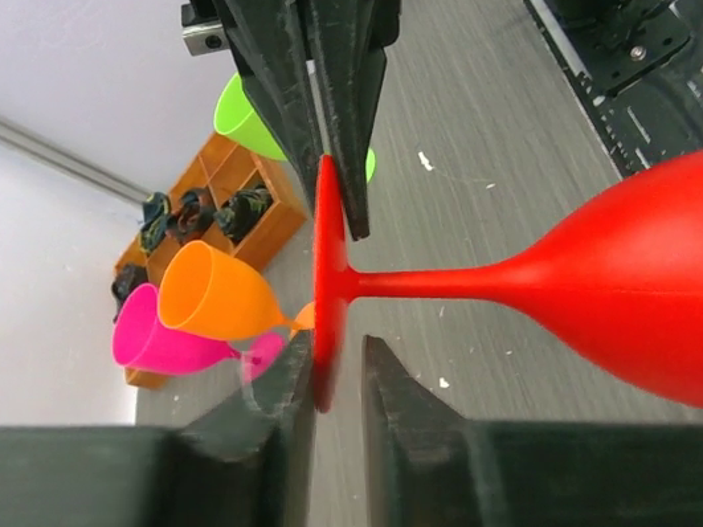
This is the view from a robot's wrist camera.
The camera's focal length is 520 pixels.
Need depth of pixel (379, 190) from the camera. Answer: approx. 57.9cm
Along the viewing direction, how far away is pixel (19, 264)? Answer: approx. 76.3cm
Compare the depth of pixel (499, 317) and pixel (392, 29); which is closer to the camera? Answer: pixel (392, 29)
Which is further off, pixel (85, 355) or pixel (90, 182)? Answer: pixel (90, 182)
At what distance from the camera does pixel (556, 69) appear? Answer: approx. 47.9cm
